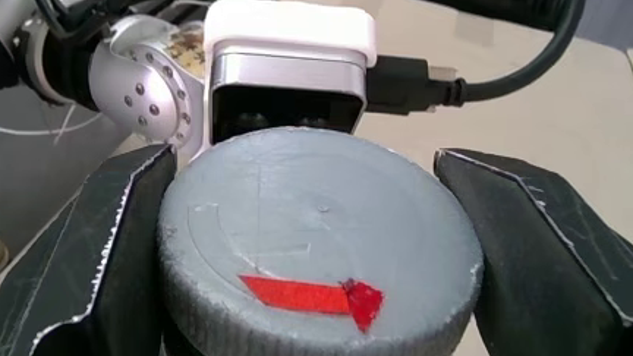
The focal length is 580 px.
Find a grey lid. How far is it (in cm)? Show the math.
Location: (315, 207)
Endpoints: (161, 263), (481, 263)
Size in the image = 481 - 161 = 320 px
Actual size ≈ 4.3 cm
Distance = focal length × actual size / size in the image = 580 × 4.3 / 320 = 7.8 cm
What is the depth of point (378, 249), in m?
0.078
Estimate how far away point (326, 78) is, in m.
0.146
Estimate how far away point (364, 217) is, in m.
0.082
